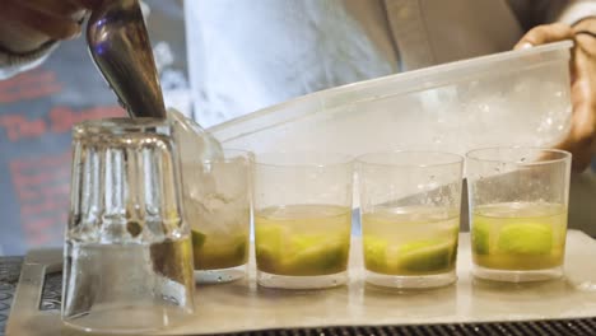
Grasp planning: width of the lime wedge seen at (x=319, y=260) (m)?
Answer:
Approximately 0.020 metres
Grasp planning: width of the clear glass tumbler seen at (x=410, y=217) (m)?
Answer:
Approximately 0.070 metres
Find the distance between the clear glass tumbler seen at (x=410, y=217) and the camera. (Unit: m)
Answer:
Approximately 1.000 metres
